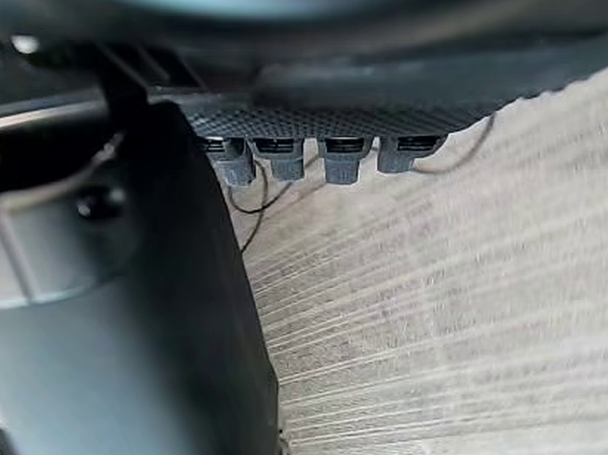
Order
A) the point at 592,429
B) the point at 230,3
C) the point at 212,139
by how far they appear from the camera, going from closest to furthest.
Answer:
the point at 230,3
the point at 212,139
the point at 592,429

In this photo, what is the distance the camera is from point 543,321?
57.7 cm

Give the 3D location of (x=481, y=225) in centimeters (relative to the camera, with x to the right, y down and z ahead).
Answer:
(26.1, -0.3, 65.6)

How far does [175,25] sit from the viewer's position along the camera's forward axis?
0.160 feet

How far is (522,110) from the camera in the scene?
64.0 cm

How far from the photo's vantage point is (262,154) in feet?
0.365

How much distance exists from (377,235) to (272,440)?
72.3 centimetres

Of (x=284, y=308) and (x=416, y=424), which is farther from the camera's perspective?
(x=284, y=308)

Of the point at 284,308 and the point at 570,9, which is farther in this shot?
the point at 284,308

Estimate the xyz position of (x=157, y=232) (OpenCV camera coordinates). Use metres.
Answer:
(-0.016, 0.001, 0.050)

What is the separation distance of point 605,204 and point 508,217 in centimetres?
11.7

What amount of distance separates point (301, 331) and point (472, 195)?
41.3cm

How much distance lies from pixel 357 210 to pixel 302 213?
0.141m

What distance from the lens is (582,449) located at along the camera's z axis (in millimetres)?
524

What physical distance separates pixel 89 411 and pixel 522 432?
659mm

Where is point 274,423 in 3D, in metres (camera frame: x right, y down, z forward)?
(-0.005, 0.033, 0.073)

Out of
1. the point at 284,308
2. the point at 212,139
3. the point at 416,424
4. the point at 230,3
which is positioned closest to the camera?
the point at 230,3

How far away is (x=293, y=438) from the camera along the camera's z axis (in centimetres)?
84.5

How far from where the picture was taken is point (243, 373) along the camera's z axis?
0.061 metres

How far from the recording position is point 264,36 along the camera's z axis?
0.050m

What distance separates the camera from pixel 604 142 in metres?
0.563

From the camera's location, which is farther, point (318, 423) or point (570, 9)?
point (318, 423)

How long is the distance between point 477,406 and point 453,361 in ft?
0.230
